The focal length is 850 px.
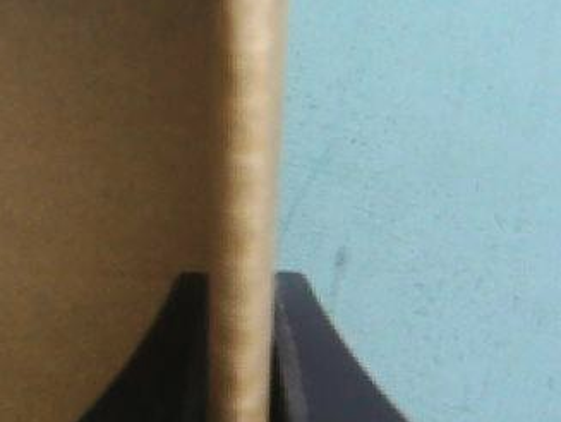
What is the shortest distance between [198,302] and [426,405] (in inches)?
12.59

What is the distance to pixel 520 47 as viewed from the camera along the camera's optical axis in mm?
448

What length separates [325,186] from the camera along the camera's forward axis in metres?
0.421

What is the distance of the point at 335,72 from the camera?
431 millimetres

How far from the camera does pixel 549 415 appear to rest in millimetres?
417

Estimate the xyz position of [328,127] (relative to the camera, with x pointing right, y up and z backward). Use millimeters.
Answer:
(24, 42, -426)

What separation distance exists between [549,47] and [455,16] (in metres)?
0.052

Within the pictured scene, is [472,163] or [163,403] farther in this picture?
[472,163]

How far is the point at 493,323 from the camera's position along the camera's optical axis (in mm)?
421

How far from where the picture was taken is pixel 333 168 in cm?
42.3

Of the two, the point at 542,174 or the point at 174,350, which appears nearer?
the point at 174,350

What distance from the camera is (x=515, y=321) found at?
0.422 m

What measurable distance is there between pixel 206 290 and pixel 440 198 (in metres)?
0.327

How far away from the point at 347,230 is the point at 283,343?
321 millimetres

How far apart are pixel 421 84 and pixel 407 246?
8.4 centimetres

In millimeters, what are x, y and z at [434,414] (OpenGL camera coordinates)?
(70, -92, -410)

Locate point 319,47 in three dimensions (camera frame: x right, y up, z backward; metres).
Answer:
(0.021, 0.084, -0.433)

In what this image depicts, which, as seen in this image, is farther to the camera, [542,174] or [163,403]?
[542,174]

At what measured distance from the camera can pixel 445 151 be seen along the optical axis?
432 millimetres

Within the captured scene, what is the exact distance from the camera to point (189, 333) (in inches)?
3.96

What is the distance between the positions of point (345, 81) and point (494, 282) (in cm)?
12.2
